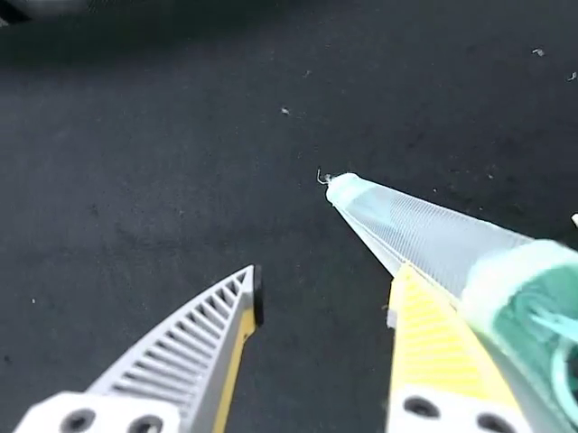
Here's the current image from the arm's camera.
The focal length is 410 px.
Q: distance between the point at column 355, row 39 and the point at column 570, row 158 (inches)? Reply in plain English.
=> Measured in 3D, the distance from the point at column 355, row 39 to the point at column 570, row 158 is 7.5 inches.
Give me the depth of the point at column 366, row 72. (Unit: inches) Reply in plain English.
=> From the viewpoint of this photo, the point at column 366, row 72 is 13.4 inches away.
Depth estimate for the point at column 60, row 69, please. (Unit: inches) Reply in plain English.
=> The z-distance from the camera to the point at column 60, row 69 is 15.3 inches.
